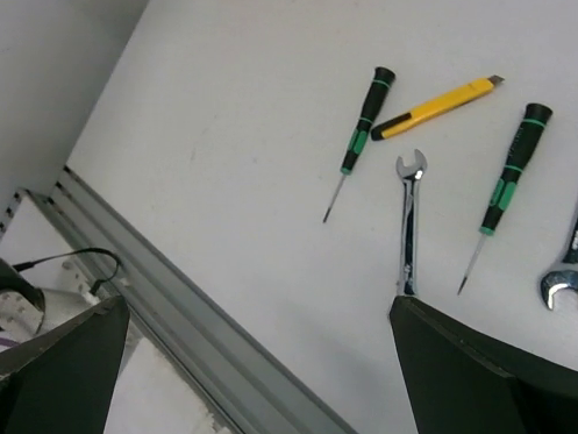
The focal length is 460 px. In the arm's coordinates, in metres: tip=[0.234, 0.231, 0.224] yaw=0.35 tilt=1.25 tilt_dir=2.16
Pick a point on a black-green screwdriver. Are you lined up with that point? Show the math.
Black-green screwdriver: pixel (383, 79)
Going straight down, the gripper lands at: (451, 351)
Gap right in the picture ≈ -0.022 m
Gap up in the picture ≈ 0.237 m
Picture right, in the arm's axes = (cos(yaw), sin(yaw)) = (cos(0.35), sin(0.35)) = (0.939, 0.343)
Picture up, in the arm's axes = (-sin(yaw), cos(yaw)) = (-0.343, 0.939)
Move = gap right · picture right + gap up · picture up = -0.022 · (0.939, 0.343) + 0.237 · (-0.343, 0.939) = (-0.102, 0.215) m
Target = tip + move = (0.234, 0.231) + (-0.102, 0.215) = (0.132, 0.446) m
Distance to move = √((-0.102)² + 0.215²) = 0.238 m
Lined up (within 0.02 m)? 0.238 ≥ 0.02, so no
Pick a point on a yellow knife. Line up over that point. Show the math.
Yellow knife: pixel (476, 89)
Going straight down, the gripper lands at: (451, 351)
Gap right in the picture ≈ 0.049 m
Gap up in the picture ≈ 0.199 m
Picture right, in the arm's axes = (cos(yaw), sin(yaw)) = (cos(0.35), sin(0.35)) = (0.939, 0.343)
Picture up, in the arm's axes = (-sin(yaw), cos(yaw)) = (-0.343, 0.939)
Move = gap right · picture right + gap up · picture up = 0.049 · (0.939, 0.343) + 0.199 · (-0.343, 0.939) = (-0.022, 0.204) m
Target = tip + move = (0.234, 0.231) + (-0.022, 0.204) = (0.212, 0.435) m
Distance to move = √((-0.022)² + 0.204²) = 0.205 m
Lined up before moving (within 0.02 m)? 0.205 ≥ 0.02, so no
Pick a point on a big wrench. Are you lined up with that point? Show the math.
Big wrench: pixel (569, 272)
Going straight down, the gripper lands at: (451, 351)
Gap right in the picture ≈ 0.083 m
Gap up in the picture ≈ 0.045 m
Picture right, in the arm's axes = (cos(yaw), sin(yaw)) = (cos(0.35), sin(0.35)) = (0.939, 0.343)
Picture up, in the arm's axes = (-sin(yaw), cos(yaw)) = (-0.343, 0.939)
Move = gap right · picture right + gap up · picture up = 0.083 · (0.939, 0.343) + 0.045 · (-0.343, 0.939) = (0.063, 0.071) m
Target = tip + move = (0.234, 0.231) + (0.063, 0.071) = (0.297, 0.302) m
Distance to move = √(0.063² + 0.071²) = 0.095 m
Lined up (within 0.02 m)? 0.095 ≥ 0.02, so no
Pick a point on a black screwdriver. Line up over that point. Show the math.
Black screwdriver: pixel (539, 114)
Going straight down, the gripper lands at: (451, 351)
Gap right in the picture ≈ 0.087 m
Gap up in the picture ≈ 0.159 m
Picture right, in the arm's axes = (cos(yaw), sin(yaw)) = (cos(0.35), sin(0.35)) = (0.939, 0.343)
Picture up, in the arm's axes = (-sin(yaw), cos(yaw)) = (-0.343, 0.939)
Move = gap right · picture right + gap up · picture up = 0.087 · (0.939, 0.343) + 0.159 · (-0.343, 0.939) = (0.027, 0.179) m
Target = tip + move = (0.234, 0.231) + (0.027, 0.179) = (0.261, 0.410) m
Distance to move = √(0.027² + 0.179²) = 0.181 m
Lined up before moving (within 0.02 m)? 0.181 ≥ 0.02, so no
